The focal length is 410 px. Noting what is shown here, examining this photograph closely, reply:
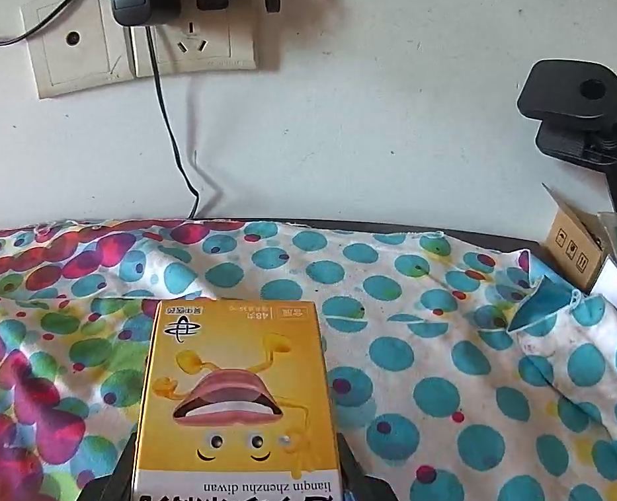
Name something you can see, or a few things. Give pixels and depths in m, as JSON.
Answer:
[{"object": "matching yellow medicine box", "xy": [237, 439], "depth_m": 0.089}, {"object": "wall socket", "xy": [139, 49], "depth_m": 0.241}, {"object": "polka-dot cloth", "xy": [468, 420], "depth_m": 0.171}]

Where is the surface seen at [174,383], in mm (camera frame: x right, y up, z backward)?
(-35, -35, -99)

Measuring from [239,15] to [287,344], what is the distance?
0.730 feet

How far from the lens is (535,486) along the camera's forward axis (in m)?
0.14

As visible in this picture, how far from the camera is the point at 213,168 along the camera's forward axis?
0.30 meters

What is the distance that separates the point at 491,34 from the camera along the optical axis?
0.24m

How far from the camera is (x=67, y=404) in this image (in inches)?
6.37

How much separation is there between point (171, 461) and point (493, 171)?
12.13 inches

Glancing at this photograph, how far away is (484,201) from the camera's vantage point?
316mm

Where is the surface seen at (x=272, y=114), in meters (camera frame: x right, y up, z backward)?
(-0.022, 0.098, -0.282)

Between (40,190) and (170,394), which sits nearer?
(170,394)

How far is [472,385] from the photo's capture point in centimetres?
18.8

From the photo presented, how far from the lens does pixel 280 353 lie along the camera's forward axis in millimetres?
112

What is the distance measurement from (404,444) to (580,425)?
0.11m

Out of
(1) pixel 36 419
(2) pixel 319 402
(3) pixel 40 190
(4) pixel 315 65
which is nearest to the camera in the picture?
(2) pixel 319 402

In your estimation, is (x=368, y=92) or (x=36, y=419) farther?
(x=368, y=92)

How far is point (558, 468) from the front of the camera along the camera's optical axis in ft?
0.48

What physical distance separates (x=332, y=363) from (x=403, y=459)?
62 millimetres
